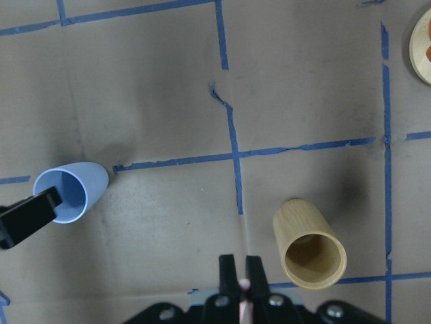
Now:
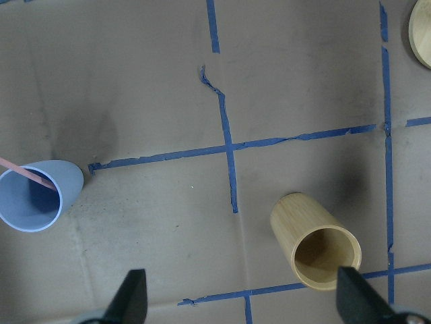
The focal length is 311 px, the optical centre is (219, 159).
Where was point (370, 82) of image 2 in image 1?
[371, 98]
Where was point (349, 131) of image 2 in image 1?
[349, 143]
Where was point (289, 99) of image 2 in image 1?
[292, 112]
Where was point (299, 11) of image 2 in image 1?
[302, 32]
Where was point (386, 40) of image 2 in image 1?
[386, 57]
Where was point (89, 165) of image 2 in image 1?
[114, 167]
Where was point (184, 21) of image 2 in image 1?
[197, 41]
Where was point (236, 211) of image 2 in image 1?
[241, 213]
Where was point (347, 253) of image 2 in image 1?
[335, 258]
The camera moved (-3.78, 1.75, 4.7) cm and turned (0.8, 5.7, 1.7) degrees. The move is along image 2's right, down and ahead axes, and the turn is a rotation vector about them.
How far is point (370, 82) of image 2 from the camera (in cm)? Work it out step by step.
In image 1: (371, 98)
Lens distortion: small
Corrected for the turn = (371, 98) rotated by (-0.8, -5.7, -1.7) degrees = (332, 101)
Disparity in x = 332 − 370 = -38 px
Pixels from centre = 332 − 219 = 113 px
Depth = (focal length × move right − pixels from centre × move ahead) ÷ disparity = (311 × (-3.78) − 113 × 4.7) ÷ (-38) = (-1175.58 − 531.1) ÷ (-38) = -1706.68 ÷ (-38) = 44.9 cm
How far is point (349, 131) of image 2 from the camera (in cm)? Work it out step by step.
In image 1: (349, 143)
Lens distortion: small
Corrected for the turn = (349, 143) rotated by (-0.8, -5.7, -1.7) degrees = (313, 145)
Disparity in x = 313 − 349 = -36 px
Pixels from centre = 313 − 219 = 94 px
Depth = (focal length × move right − pixels from centre × move ahead) ÷ disparity = (311 × (-3.78) − 94 × 4.7) ÷ (-36) = (-1175.58 − 441.8) ÷ (-36) = -1617.38 ÷ (-36) = 44.9 cm
